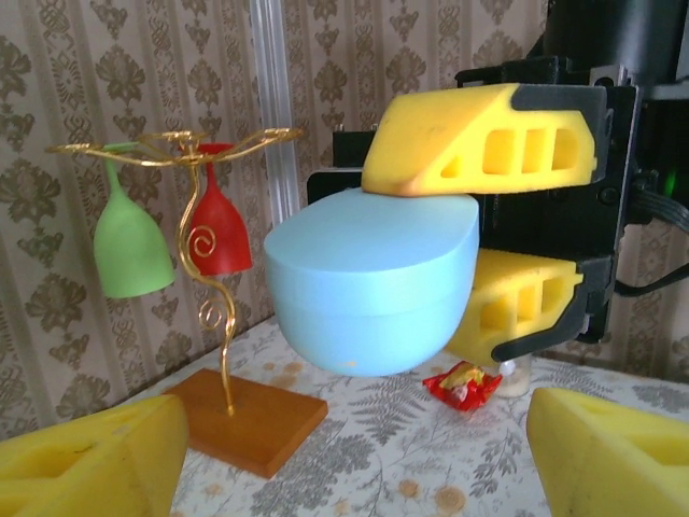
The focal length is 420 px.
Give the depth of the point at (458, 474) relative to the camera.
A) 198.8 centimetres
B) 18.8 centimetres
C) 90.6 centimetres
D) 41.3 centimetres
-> D) 41.3 centimetres
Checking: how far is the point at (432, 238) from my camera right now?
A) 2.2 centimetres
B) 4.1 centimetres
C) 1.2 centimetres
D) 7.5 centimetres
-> D) 7.5 centimetres
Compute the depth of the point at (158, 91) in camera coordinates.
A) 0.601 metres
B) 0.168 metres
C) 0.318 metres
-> A) 0.601 metres
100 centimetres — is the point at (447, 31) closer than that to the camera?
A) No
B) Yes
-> B) Yes
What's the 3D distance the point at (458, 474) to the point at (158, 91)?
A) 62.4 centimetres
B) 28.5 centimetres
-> A) 62.4 centimetres
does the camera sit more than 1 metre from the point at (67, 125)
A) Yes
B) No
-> B) No
